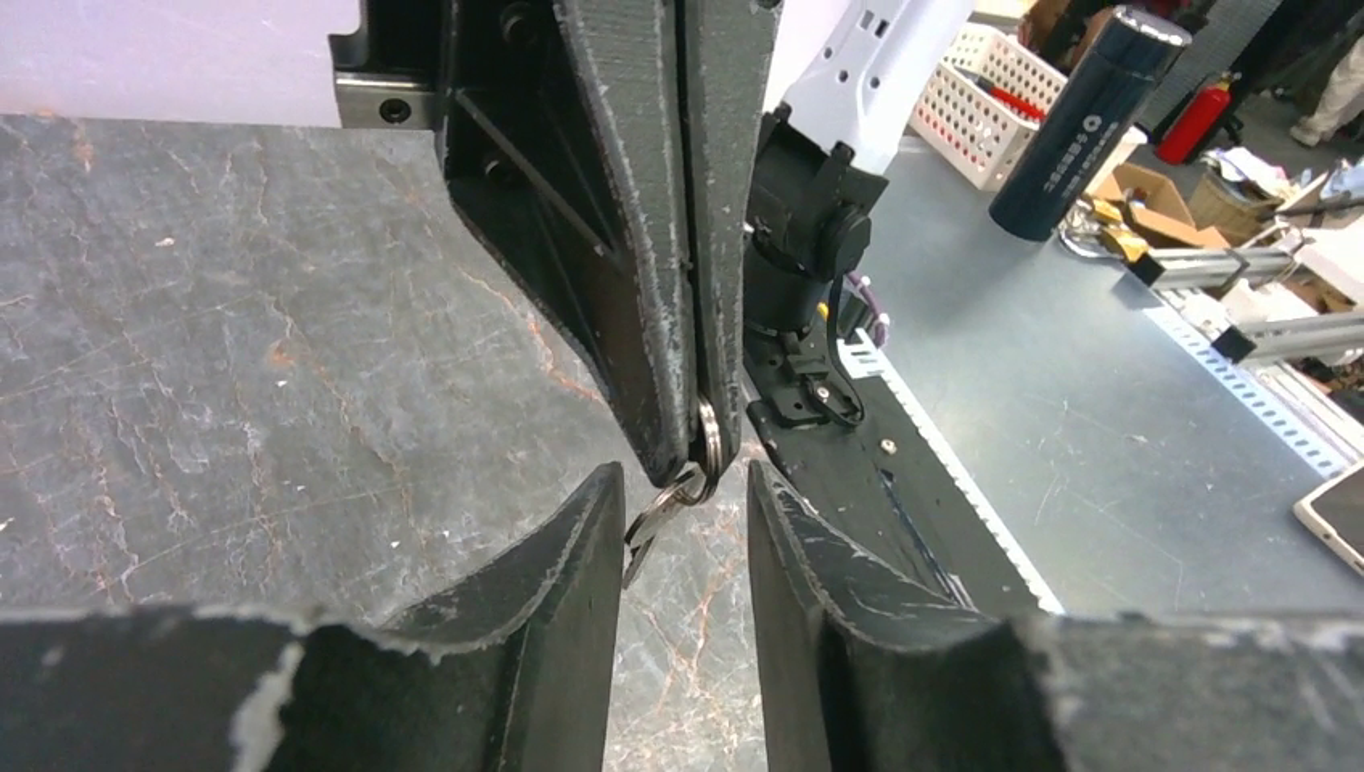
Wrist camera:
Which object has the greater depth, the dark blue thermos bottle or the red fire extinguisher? red fire extinguisher
